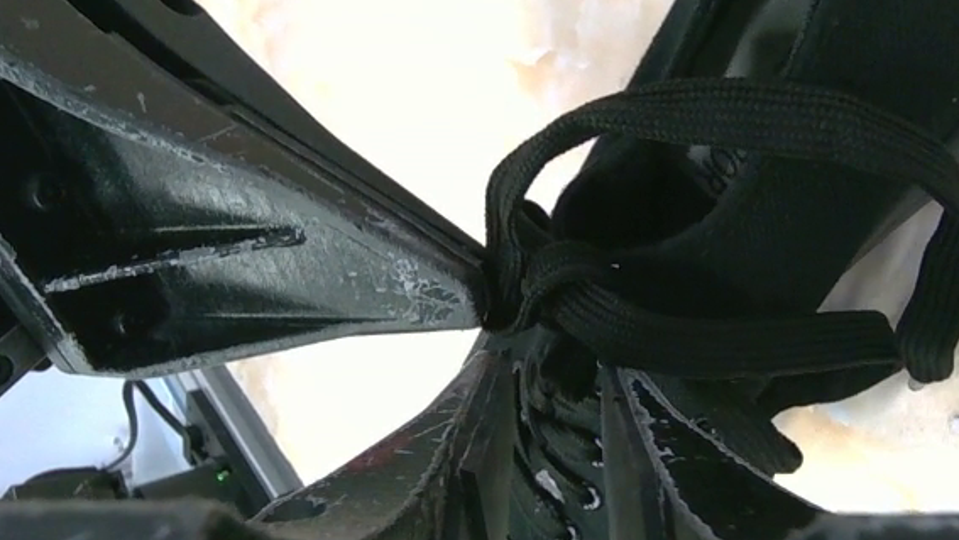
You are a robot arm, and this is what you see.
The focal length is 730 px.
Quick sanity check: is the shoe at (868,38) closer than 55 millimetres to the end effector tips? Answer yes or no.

no

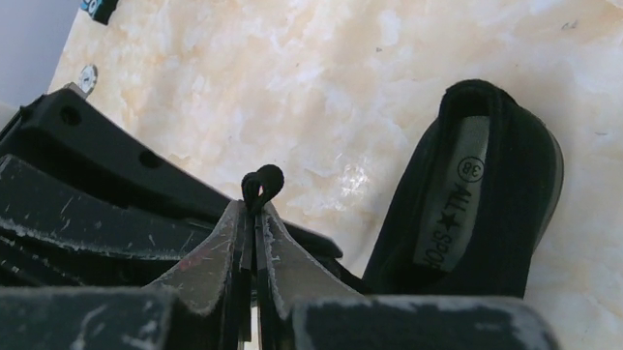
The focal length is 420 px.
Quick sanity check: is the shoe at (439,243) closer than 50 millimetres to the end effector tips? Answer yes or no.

no

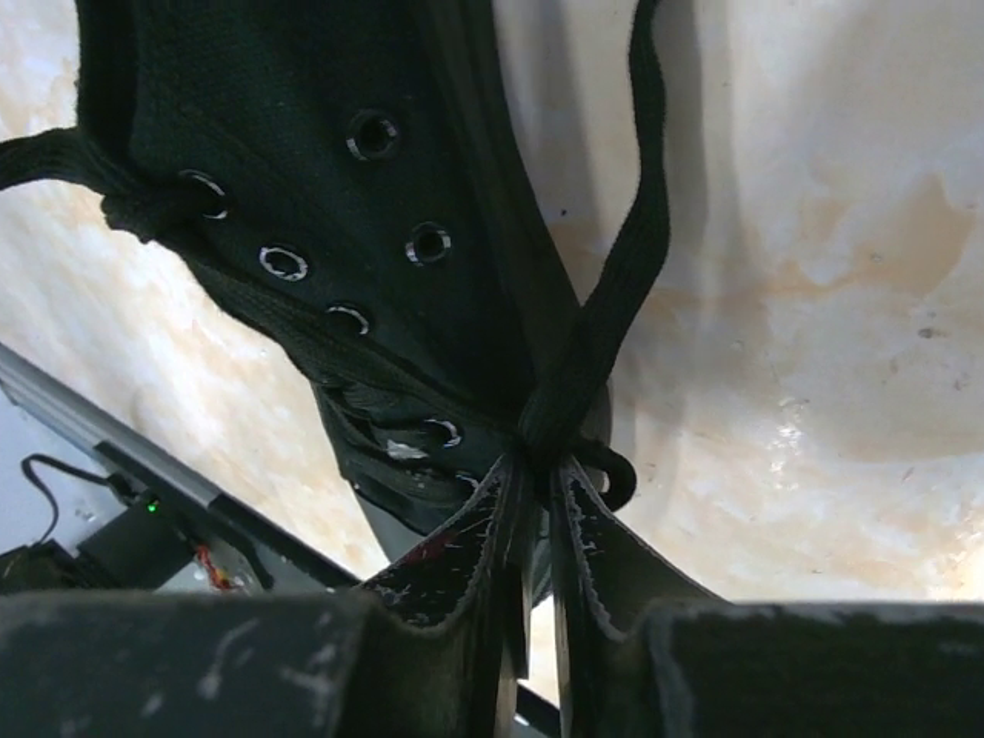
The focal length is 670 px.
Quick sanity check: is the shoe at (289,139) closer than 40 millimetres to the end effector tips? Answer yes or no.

no

